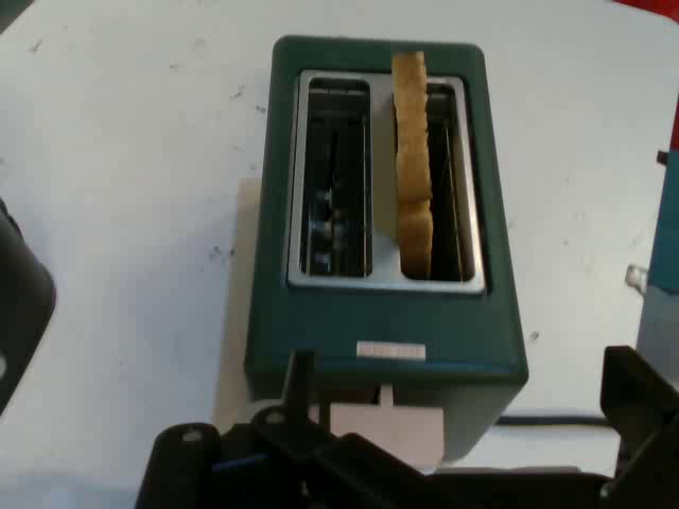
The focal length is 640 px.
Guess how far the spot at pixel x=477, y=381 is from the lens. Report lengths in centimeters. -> 27.6 cm.
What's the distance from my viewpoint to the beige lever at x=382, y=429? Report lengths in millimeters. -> 278 mm.
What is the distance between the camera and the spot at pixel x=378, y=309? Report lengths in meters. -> 0.285 m.
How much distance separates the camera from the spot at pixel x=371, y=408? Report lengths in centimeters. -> 28.2 cm.
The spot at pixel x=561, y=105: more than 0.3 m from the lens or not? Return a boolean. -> True
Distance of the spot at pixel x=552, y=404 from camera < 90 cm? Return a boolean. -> True
